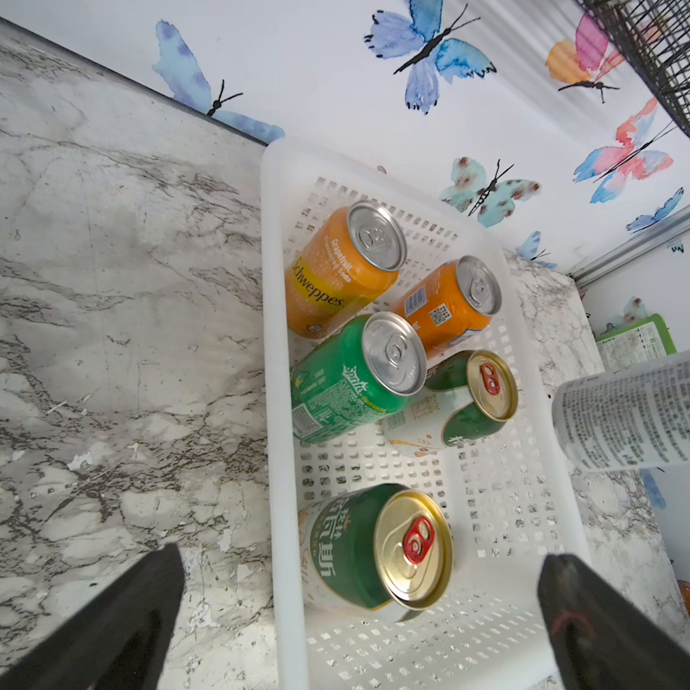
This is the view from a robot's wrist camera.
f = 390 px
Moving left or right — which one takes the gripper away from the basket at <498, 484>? Left.
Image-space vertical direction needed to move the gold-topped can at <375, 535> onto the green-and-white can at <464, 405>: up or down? Up.
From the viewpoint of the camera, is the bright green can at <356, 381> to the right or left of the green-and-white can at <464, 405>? Left.
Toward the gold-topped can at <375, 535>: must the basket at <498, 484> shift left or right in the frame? Left.
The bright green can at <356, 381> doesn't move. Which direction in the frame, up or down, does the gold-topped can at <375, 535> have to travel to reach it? Up.
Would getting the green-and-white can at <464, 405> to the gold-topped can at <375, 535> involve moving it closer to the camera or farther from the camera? Closer.
